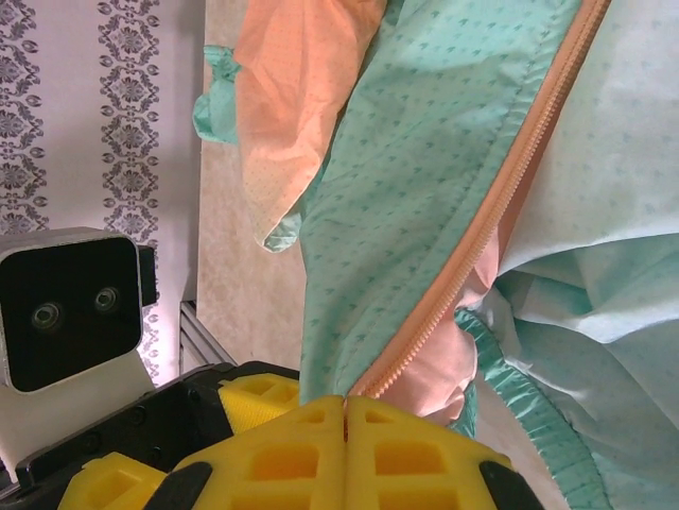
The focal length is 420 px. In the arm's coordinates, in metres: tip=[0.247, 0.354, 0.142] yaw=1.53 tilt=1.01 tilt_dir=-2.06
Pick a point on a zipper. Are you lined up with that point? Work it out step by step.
Zipper: at (376, 385)
Going straight down, the gripper lands at: (593, 335)
Offset right in the picture ≈ -0.002 m
Offset up in the picture ≈ 0.004 m
Picture right, in the arm's axes = (cos(yaw), sin(yaw)) = (cos(1.53), sin(1.53)) = (0.041, 0.999)
Picture up, in the arm's axes = (-sin(yaw), cos(yaw)) = (-0.999, 0.041)
Move = offset right × picture right + offset up × picture up = -0.002 × (0.041, 0.999) + 0.004 × (-0.999, 0.041) = (-0.004, -0.002) m
Target = tip + move = (0.247, 0.354) + (-0.004, -0.002) = (0.243, 0.352) m
Distance to move = √((-0.004)² + (-0.002)²) = 0.004 m
Lined up (within 0.02 m)? 0.004 < 0.02, so yes
